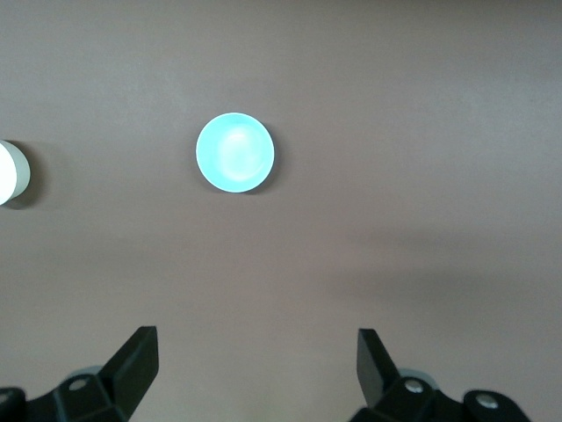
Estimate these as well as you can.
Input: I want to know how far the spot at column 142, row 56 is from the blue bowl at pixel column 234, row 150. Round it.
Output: 21 centimetres
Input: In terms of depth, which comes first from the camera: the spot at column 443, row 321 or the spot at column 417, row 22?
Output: The spot at column 417, row 22
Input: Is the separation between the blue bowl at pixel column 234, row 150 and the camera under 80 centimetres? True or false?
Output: True
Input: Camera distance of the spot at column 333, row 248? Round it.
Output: 58 centimetres
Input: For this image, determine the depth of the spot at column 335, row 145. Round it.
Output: 55 centimetres
